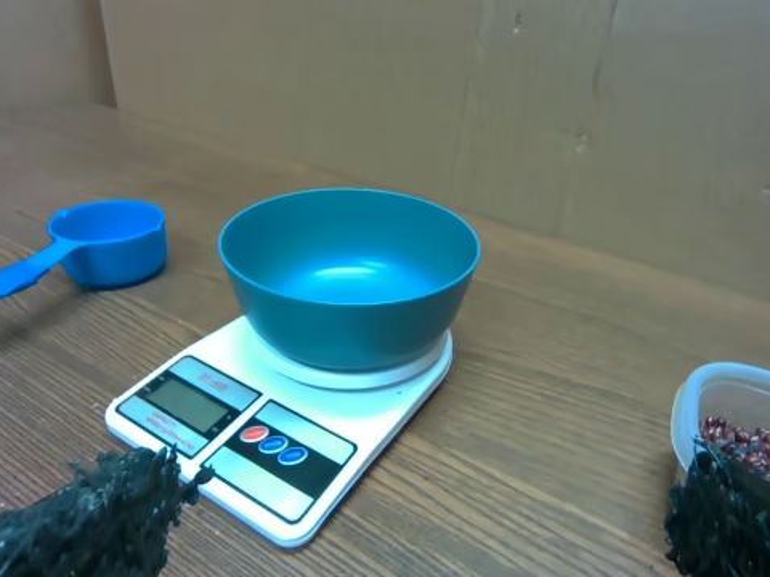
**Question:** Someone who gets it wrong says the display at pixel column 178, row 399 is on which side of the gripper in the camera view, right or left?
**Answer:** right

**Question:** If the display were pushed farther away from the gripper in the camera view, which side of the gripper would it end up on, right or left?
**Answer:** left

